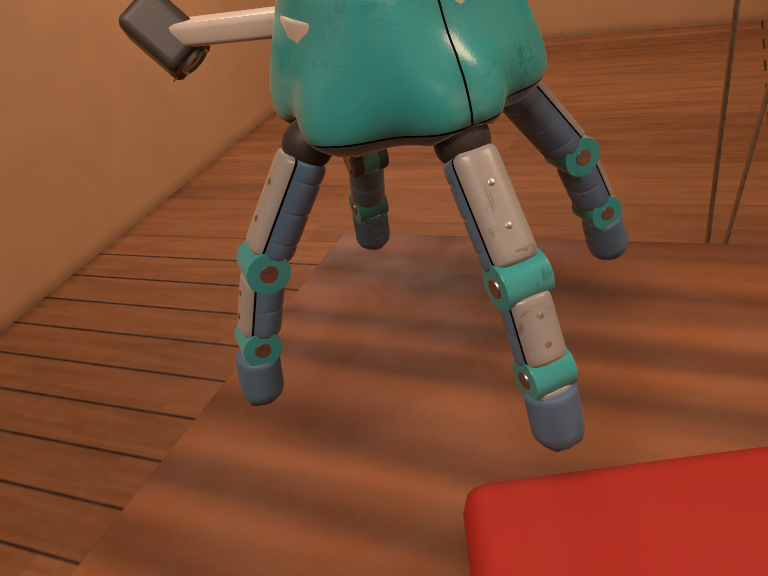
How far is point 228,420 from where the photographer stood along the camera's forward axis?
327 mm

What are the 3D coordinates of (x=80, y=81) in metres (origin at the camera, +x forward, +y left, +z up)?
(2.193, 0.916, 0.623)

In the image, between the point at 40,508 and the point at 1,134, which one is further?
the point at 1,134

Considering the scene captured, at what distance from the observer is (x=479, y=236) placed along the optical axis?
0.199m

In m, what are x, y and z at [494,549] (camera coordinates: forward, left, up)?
(0.194, -0.029, -0.070)

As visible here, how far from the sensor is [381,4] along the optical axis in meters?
0.183

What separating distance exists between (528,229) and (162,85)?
2.548m

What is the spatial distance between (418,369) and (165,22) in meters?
0.178

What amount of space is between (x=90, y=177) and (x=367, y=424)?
2177 mm

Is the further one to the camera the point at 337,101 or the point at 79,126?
the point at 79,126

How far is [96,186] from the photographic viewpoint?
7.456ft

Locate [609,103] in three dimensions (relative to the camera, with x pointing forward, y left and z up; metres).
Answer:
(2.523, -0.783, 0.641)

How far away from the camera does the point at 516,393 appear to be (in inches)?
12.07

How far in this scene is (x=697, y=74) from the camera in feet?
8.503

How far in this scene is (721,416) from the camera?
27.5cm

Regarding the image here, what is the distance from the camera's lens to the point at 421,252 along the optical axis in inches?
16.47

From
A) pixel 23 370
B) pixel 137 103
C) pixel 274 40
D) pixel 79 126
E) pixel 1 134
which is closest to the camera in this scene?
pixel 274 40

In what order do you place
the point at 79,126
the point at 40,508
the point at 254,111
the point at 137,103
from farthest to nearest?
1. the point at 254,111
2. the point at 137,103
3. the point at 79,126
4. the point at 40,508

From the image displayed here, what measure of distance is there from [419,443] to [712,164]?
1.990 metres

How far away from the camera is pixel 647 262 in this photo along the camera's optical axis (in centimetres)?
36.8

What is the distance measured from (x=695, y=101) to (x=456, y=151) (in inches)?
98.02

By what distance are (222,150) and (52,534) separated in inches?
71.11

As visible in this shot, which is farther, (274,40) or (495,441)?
(495,441)
